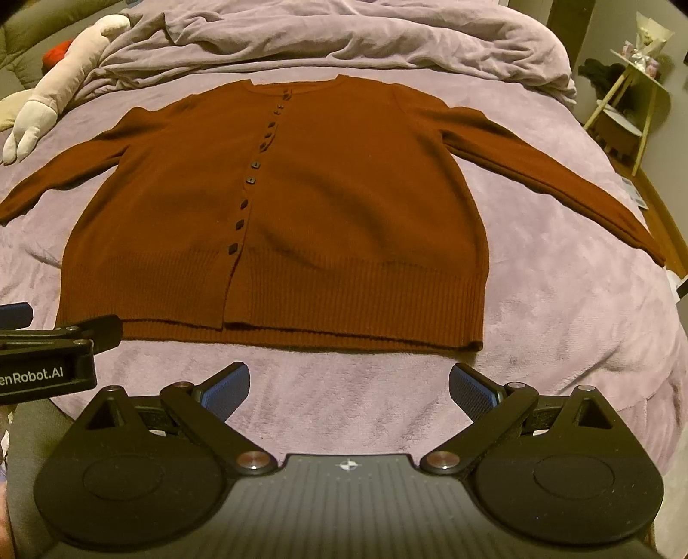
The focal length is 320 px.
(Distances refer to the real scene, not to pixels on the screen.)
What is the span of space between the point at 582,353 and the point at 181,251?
381 mm

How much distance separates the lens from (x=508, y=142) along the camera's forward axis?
1.306ft

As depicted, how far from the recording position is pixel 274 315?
0.827 feet

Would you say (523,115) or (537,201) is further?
(523,115)

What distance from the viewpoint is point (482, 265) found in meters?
0.261

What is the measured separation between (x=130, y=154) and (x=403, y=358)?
46.3 centimetres

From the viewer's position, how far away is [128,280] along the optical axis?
0.851 ft

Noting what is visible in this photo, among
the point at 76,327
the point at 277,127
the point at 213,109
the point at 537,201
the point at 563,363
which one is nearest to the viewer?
the point at 76,327

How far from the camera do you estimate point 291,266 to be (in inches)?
10.50

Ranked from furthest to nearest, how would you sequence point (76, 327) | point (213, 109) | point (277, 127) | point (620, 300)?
point (213, 109)
point (277, 127)
point (620, 300)
point (76, 327)

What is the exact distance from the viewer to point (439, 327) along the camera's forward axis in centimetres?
24.4

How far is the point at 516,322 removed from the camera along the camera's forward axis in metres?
0.248

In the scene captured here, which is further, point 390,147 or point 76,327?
point 390,147

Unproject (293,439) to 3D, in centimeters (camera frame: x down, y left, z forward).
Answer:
(10.9, 4.1, 21.7)

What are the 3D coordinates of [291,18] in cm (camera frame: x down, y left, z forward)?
(-64.0, 13.3, 54.1)

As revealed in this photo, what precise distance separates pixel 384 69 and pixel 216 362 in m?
0.665

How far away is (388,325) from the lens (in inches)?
9.76

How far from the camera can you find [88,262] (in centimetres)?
26.8

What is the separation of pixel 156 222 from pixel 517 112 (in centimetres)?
62.3

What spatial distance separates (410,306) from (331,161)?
0.194 metres

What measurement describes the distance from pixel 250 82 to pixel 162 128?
191 mm

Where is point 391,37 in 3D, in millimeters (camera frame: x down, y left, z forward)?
(-558, -94, 541)

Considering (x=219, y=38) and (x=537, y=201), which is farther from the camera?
(x=219, y=38)
